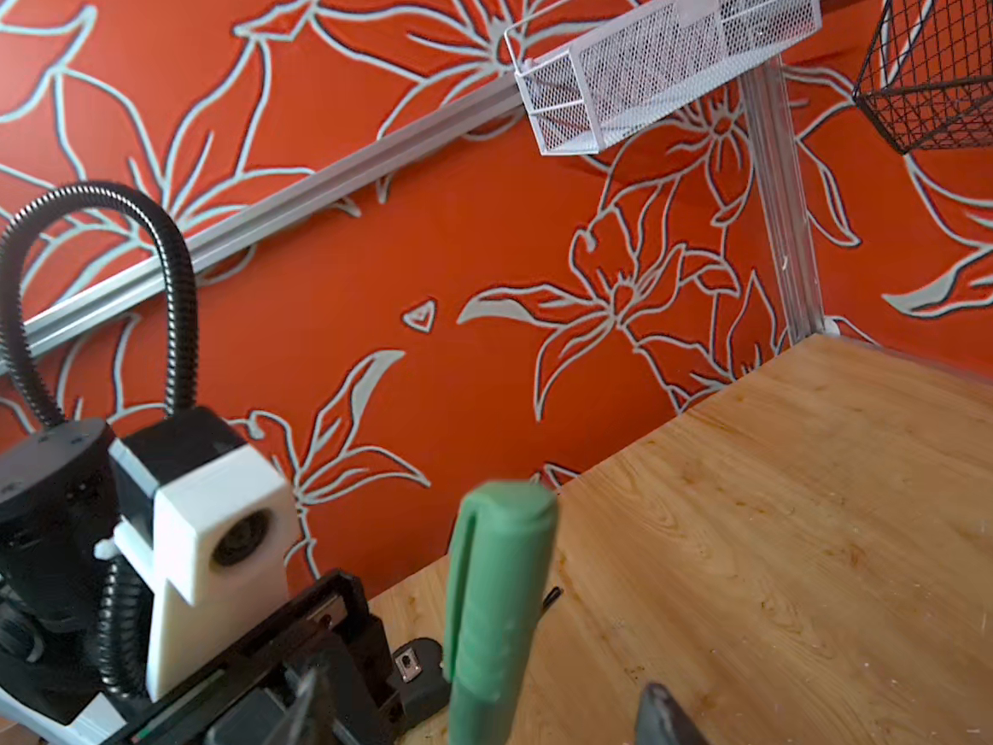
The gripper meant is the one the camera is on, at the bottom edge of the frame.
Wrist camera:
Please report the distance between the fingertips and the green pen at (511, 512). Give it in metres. The straight-line distance between the gripper tips and the green pen at (511, 512) is 0.035 metres.
